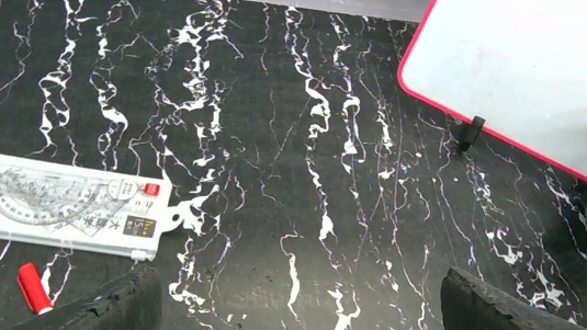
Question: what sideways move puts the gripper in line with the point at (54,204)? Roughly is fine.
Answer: Left by 214 millimeters.

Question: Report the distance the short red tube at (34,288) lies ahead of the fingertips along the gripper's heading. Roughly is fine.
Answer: 106 millimeters.

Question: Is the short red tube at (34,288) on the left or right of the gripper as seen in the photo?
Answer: Left.

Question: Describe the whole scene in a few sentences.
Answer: A dark surface with white, marble-like veins fills most of the view. A white plastic case with ruler and protractor markings lies at the left above a red cylindrical object, and part of a white board with a red edge is at the upper right. Two dark gripper tips show at the bottom.

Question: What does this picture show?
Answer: It shows a black marble-patterned surface with a few items around its edges, seen from just above a gripper.

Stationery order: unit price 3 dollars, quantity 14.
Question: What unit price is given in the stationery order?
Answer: The unit price is 3 dollars.

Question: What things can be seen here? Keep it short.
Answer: A white case with ruler markings, a red cylindrical object, a red-edged white board, a small black piece, and dark gripper tips.

